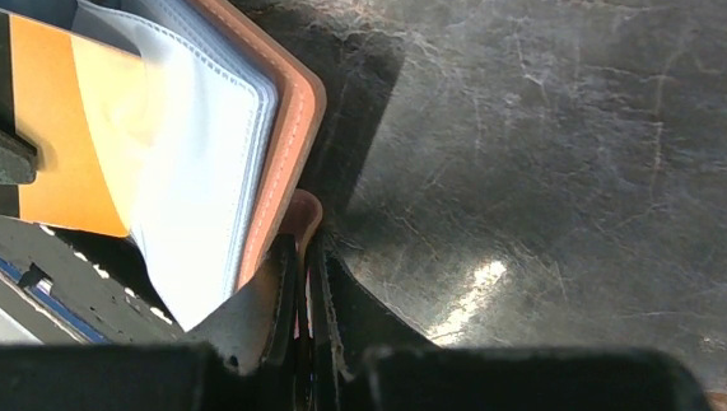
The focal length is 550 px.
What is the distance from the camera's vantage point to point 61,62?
0.127 m

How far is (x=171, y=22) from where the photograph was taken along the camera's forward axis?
110 mm

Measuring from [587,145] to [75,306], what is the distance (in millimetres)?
248

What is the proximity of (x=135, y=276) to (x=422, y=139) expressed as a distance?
0.501 feet

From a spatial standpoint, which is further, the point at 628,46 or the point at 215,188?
the point at 215,188

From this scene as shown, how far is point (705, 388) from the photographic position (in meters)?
0.122

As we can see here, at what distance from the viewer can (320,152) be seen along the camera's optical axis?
13.4 cm

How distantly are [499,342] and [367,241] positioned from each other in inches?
1.61

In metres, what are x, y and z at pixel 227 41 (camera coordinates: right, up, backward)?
(-0.028, 0.034, -0.110)

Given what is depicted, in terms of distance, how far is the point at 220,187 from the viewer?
121mm

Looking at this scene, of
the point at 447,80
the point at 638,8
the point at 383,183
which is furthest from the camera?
the point at 383,183

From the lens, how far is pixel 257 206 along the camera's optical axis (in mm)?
120

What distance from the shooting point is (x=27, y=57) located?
4.88 inches

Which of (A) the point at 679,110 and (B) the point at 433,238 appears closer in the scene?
(A) the point at 679,110

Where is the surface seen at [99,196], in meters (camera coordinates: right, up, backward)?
(-0.080, 0.003, -0.160)

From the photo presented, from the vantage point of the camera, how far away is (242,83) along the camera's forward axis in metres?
0.103

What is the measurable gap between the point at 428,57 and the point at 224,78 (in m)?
0.040

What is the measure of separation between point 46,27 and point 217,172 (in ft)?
0.175

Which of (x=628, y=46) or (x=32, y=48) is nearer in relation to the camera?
(x=628, y=46)

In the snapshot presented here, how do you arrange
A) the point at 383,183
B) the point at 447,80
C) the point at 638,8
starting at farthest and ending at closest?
the point at 383,183
the point at 447,80
the point at 638,8

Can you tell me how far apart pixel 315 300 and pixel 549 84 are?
2.23 inches

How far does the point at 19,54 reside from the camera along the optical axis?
12.3 centimetres

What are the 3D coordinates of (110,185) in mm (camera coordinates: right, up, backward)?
(-74, 6, -155)
